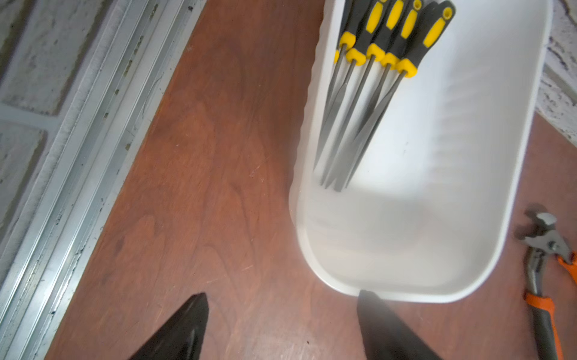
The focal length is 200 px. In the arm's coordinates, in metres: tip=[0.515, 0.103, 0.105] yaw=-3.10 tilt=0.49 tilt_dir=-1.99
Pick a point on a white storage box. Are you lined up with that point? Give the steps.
White storage box: at (405, 236)
Spot straight below the gripper: (263, 237)
Gap right in the picture ≈ 0.148 m
Gap up in the picture ≈ -0.009 m
Picture right, in the arm's axes = (cos(yaw), sin(yaw)) = (cos(-3.10), sin(-3.10)) = (-0.999, -0.042)
Picture up, in the arm's axes = (-sin(yaw), cos(yaw)) = (0.042, -0.999)
Move = gap right * picture right + gap up * picture up = 0.148 * (-0.999, -0.042) + (-0.009) * (0.042, -0.999) = (-0.148, 0.003) m
Goal = tip + move = (0.515, 0.103) + (-0.148, 0.003) = (0.367, 0.106) m
Distance to move = sqrt((-0.148)^2 + 0.003^2) = 0.148 m
Lined up (within 0.02 m)? 0.148 >= 0.02, so no
